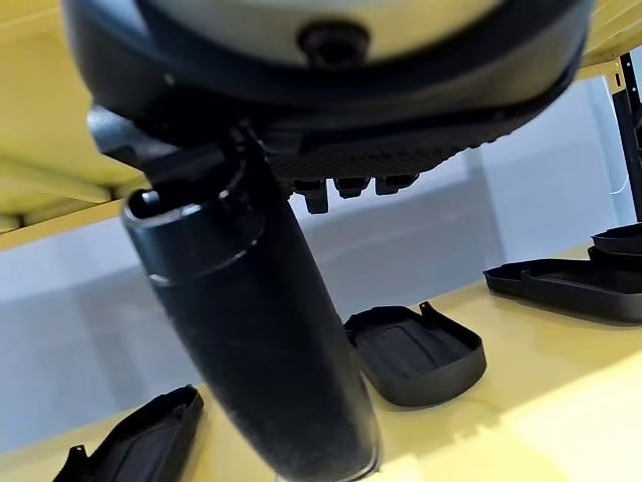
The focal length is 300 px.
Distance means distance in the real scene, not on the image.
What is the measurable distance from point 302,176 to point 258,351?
44 millimetres

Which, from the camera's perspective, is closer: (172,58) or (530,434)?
(172,58)

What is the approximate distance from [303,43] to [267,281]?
1.58 inches

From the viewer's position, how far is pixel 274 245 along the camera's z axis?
59 millimetres

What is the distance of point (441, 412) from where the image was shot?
0.324 m

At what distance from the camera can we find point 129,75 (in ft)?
0.156

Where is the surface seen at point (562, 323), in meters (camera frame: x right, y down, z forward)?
(0.329, 0.099, 0.412)

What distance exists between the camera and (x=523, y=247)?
0.878 meters

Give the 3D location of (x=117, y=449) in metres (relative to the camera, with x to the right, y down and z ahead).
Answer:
(-0.270, 0.265, 0.403)

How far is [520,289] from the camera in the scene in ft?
1.667

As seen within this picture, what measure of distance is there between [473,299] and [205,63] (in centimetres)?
62.7

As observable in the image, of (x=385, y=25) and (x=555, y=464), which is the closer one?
(x=385, y=25)

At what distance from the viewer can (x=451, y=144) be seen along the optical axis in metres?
0.063

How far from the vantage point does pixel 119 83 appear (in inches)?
1.97

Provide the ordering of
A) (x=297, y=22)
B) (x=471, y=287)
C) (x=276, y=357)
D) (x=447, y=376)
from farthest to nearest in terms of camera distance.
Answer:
(x=471, y=287) > (x=447, y=376) > (x=276, y=357) > (x=297, y=22)

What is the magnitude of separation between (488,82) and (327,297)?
0.170 ft

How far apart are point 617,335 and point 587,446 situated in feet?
0.623

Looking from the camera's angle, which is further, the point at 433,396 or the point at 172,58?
the point at 433,396

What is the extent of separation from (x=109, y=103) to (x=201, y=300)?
39mm

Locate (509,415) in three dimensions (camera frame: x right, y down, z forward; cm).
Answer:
(18.1, 15.8, 29.0)

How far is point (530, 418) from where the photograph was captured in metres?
0.278

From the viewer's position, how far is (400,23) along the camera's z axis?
4.4 centimetres

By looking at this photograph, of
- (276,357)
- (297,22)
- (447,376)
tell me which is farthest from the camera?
(447,376)
